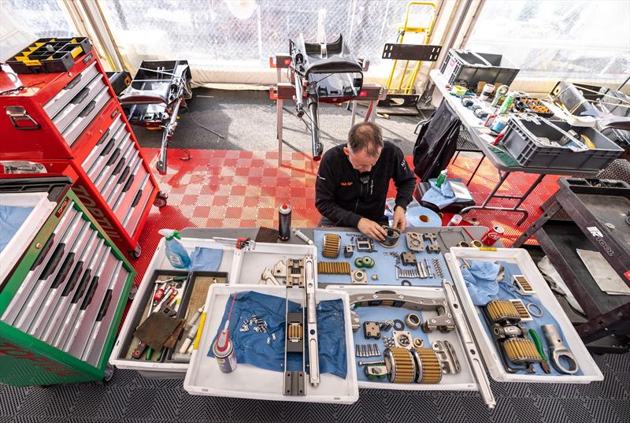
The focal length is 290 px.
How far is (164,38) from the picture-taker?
4.48 meters

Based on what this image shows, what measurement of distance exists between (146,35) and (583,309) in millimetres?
6036

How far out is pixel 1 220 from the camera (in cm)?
133

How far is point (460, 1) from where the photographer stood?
13.3ft

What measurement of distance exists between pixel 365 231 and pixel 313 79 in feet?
4.72

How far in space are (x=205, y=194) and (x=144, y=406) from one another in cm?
199

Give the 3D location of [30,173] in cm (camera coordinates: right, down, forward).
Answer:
(-162, -22, 163)

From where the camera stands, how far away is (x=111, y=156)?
2154 mm

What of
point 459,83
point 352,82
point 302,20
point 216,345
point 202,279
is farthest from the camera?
point 302,20

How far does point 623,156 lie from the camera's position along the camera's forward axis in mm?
3475

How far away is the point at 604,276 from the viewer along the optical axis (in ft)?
6.31

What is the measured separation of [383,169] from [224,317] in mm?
1375

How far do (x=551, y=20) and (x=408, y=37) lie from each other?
2167mm

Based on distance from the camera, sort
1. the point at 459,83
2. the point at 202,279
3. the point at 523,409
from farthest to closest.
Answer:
the point at 459,83 > the point at 523,409 > the point at 202,279

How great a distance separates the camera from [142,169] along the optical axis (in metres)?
2.67

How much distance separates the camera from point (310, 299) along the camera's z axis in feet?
4.24

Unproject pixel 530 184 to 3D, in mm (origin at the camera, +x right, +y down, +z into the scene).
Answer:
(2760, -343, 3662)

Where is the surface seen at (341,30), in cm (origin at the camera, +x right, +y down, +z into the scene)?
(42, -287, 452)

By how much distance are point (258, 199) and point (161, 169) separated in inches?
39.1

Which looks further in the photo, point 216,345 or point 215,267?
point 215,267

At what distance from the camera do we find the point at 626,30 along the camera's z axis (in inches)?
177

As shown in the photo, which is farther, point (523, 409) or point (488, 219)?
point (488, 219)

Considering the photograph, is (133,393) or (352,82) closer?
(133,393)
